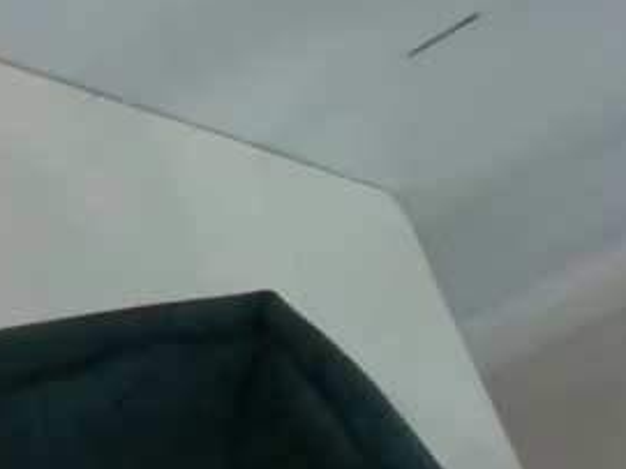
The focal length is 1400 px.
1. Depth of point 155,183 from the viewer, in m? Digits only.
0.670
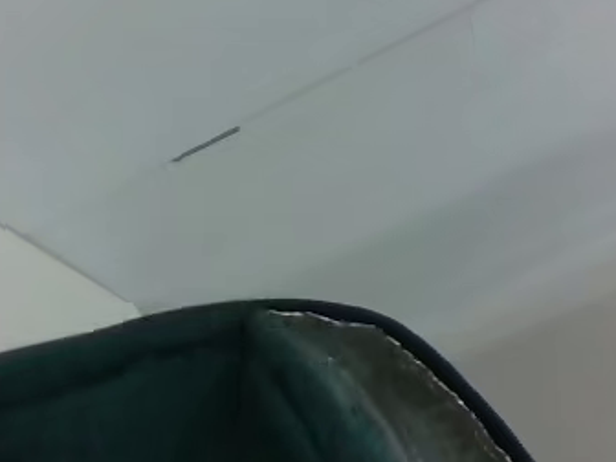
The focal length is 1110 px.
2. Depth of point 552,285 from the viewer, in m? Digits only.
1.294
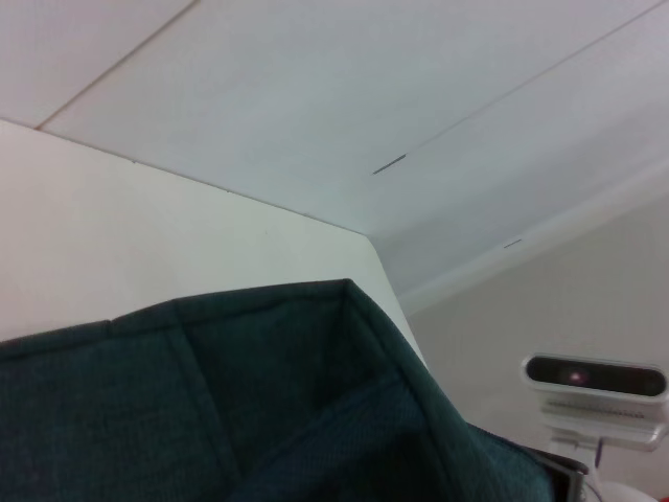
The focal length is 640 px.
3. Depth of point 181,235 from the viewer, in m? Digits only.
0.538
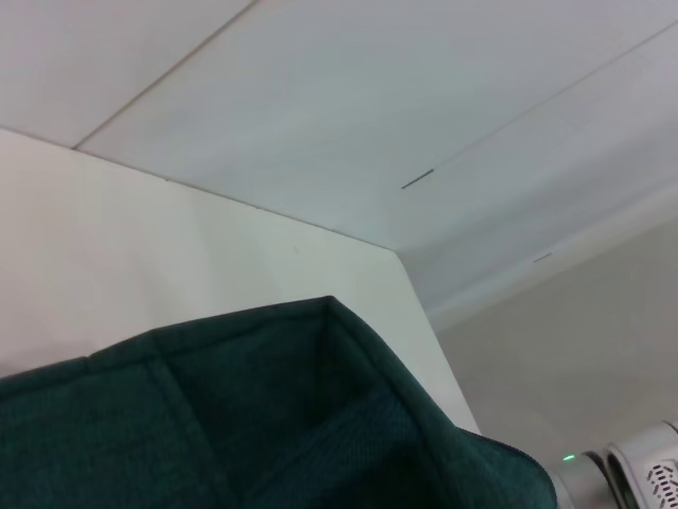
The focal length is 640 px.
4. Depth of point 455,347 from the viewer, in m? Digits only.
1.594
